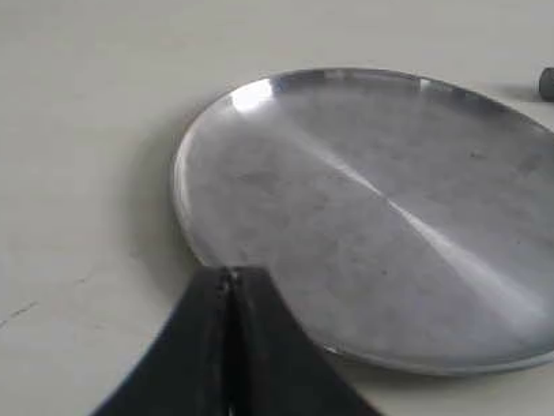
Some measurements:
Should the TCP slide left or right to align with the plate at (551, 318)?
Right
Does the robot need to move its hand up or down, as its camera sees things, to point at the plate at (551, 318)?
Down
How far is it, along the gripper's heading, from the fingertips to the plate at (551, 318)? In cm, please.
18.1 centimeters
